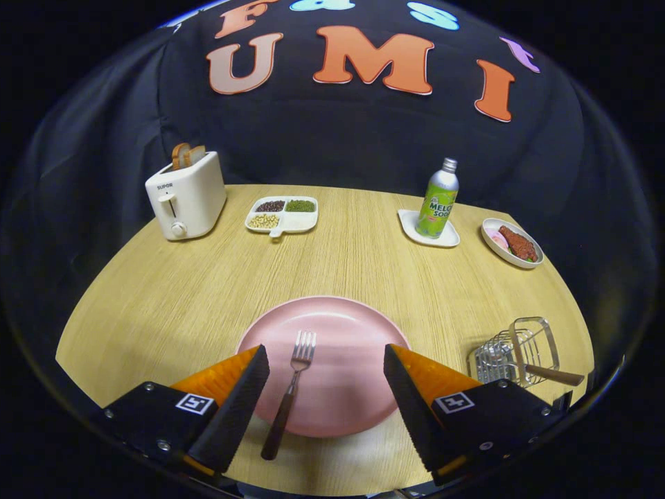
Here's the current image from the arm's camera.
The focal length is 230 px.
**Kindly provide the distance between the pink plate at (350, 333) and the worktop at (190, 292). Measure in inches.**
10.2

**Kindly provide the distance between pixel (433, 191) and the fork at (293, 387). Measure in inches.**
17.0

**Kindly provide the distance between pixel (140, 202) and pixel (354, 108). Measure in inches.**
34.9

